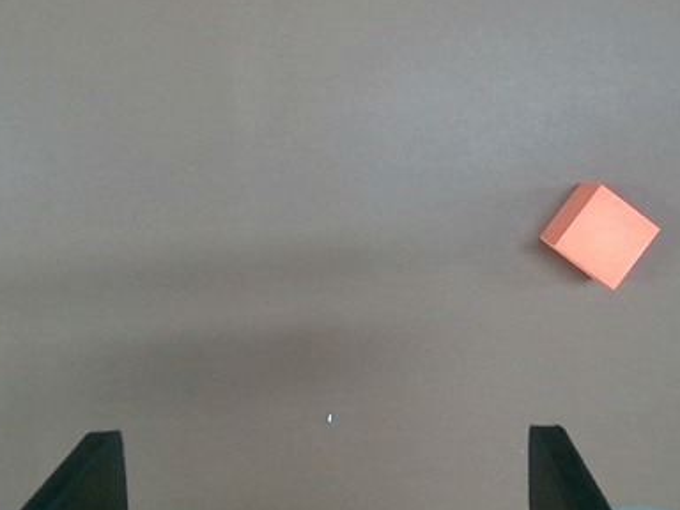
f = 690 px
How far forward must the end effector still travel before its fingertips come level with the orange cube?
about 373 millimeters
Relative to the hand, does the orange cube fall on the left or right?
right
